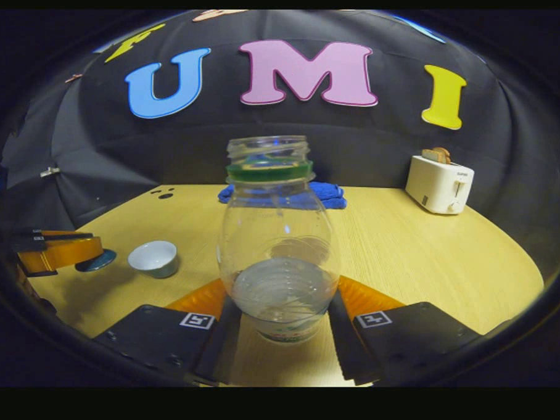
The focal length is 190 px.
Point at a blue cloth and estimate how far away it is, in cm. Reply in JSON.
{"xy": [329, 193], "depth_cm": 51.5}
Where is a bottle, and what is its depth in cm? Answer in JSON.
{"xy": [277, 258], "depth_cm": 8.5}
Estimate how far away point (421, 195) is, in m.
0.443
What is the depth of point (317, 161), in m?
0.590
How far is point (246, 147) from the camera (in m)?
0.076
